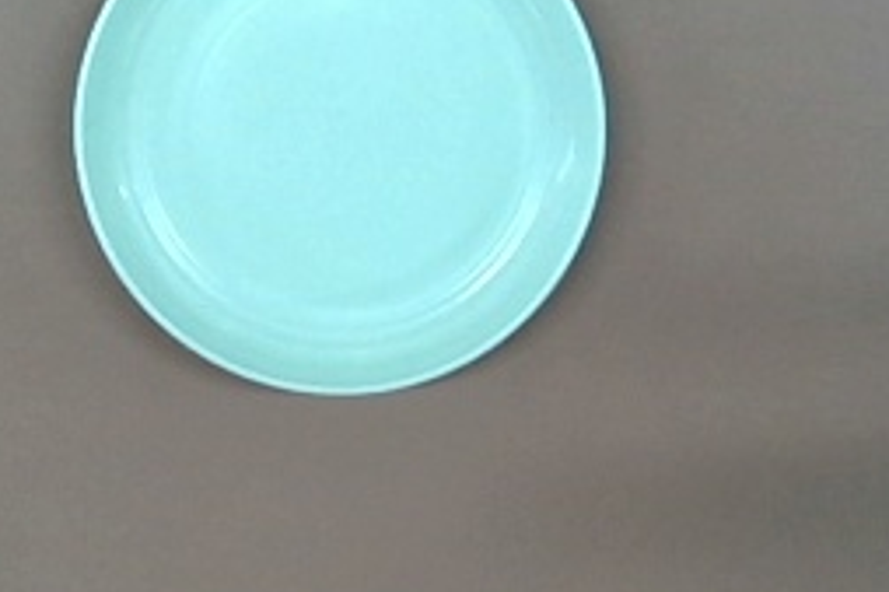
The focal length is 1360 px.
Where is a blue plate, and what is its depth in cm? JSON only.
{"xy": [341, 120], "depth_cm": 52.8}
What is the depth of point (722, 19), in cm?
52.3
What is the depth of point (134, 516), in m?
0.56
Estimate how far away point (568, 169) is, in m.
0.52
